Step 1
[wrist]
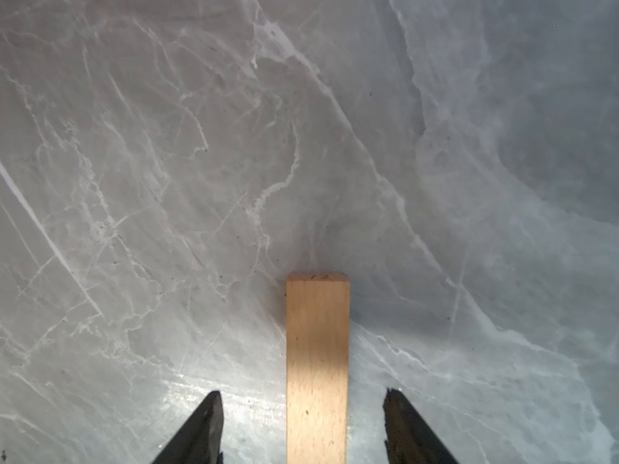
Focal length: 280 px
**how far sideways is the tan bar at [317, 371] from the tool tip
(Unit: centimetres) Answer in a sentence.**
The lateral offset of the tan bar at [317, 371] from the gripper fingertips is 0.6 centimeters right.

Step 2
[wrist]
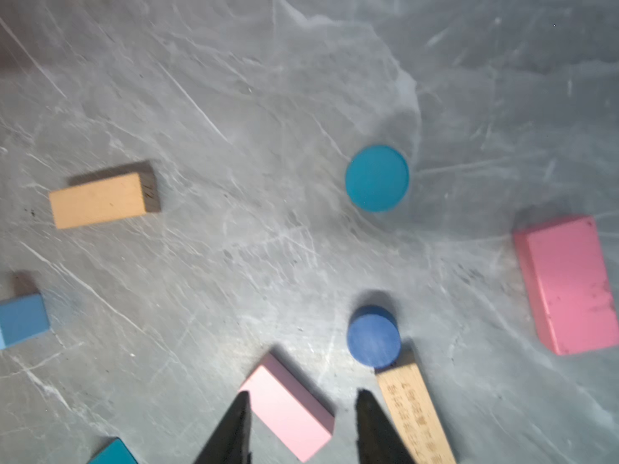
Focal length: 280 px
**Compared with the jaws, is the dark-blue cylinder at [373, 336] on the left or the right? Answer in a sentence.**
To line up with the dark-blue cylinder at [373, 336], the gripper must shift right.

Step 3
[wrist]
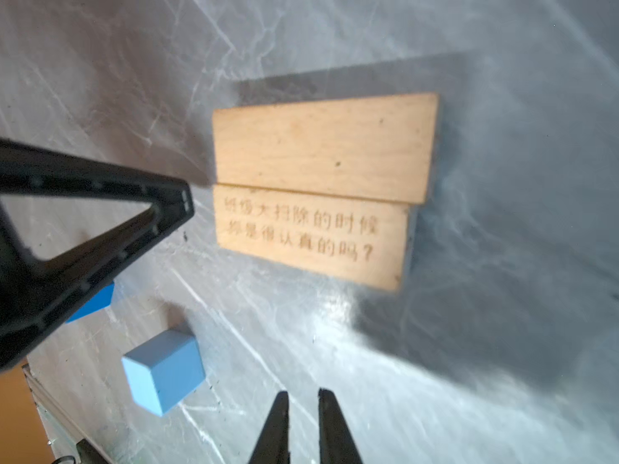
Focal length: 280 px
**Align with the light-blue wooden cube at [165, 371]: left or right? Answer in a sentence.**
Aligning the TCP with the light-blue wooden cube at [165, 371] requires a shift to the left.

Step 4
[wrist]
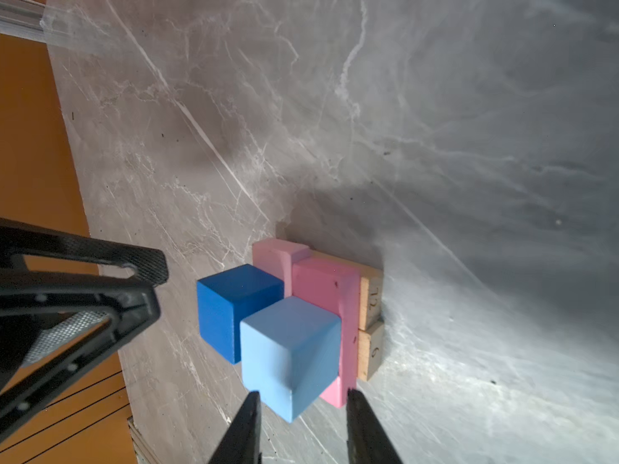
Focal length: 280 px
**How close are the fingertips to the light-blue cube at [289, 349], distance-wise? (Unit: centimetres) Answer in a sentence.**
The gap between the jaw tips and the light-blue cube at [289, 349] is about 1.7 centimeters.

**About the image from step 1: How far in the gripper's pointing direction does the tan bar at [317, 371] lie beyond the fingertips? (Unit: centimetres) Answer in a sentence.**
Moving straight along its axis, the tool tip reaches the level of the tan bar at [317, 371] after 1.8 centimeters.

